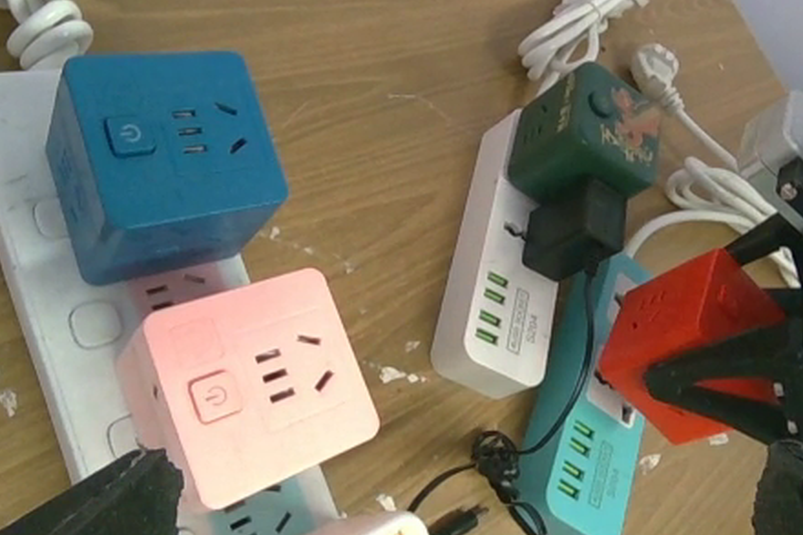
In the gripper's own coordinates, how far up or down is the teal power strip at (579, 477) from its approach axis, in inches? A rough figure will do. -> down 7 in
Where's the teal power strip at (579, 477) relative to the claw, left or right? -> right
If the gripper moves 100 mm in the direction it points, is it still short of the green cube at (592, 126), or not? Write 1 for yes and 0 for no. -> 1
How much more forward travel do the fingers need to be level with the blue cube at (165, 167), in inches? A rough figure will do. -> 5 in
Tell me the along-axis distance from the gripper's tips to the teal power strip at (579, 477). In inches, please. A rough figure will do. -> 7 in
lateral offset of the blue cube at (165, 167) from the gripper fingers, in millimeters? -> left 93 mm
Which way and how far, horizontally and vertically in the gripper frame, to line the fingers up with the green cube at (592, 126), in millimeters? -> right 62 mm, down 30 mm
